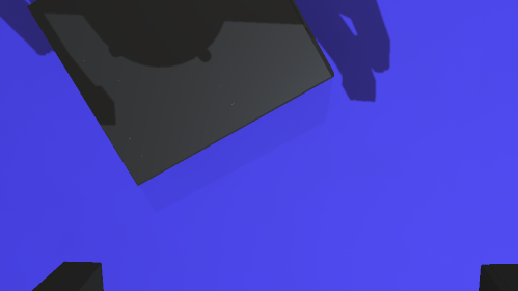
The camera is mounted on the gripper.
* **lateral correction for the box at (182,33):** Left by 1.9 inches
* **distance from fingertips to pixel (167,151):** 3.9 inches
* **hand lateral shift for pixel (499,246):** Right by 4.3 inches
* **forward gap from the gripper tips along the tool axis to the box at (182,33):** 3.1 inches
